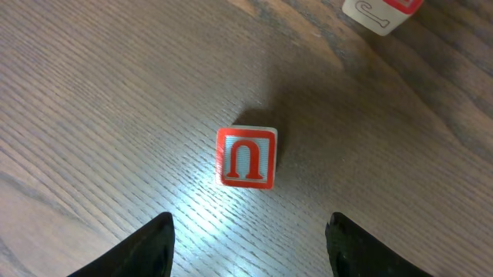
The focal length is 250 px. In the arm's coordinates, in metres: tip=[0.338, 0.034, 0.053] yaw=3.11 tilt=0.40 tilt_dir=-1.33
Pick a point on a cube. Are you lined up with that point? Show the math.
Cube: pixel (247, 142)
Spot straight below the gripper: (258, 185)
Gap right in the image: about -0.004 m
Gap up in the image: about 0.029 m
Image right, in the arm's axes = (cos(yaw), sin(yaw)) = (cos(3.11), sin(3.11)) = (-1.000, 0.032)
Image up, in the arm's axes = (-sin(yaw), cos(yaw)) = (-0.032, -1.000)
Move = gap right * image right + gap up * image up = -0.004 * (-1.000, 0.032) + 0.029 * (-0.032, -1.000) = (0.003, -0.029) m
Target = tip + move = (0.338, 0.034) + (0.003, -0.029) = (0.341, 0.005) m
Distance to move = sqrt(0.003^2 + (-0.029)^2) = 0.029 m
Lined up (within 0.02 m)? 0.029 >= 0.02, so no
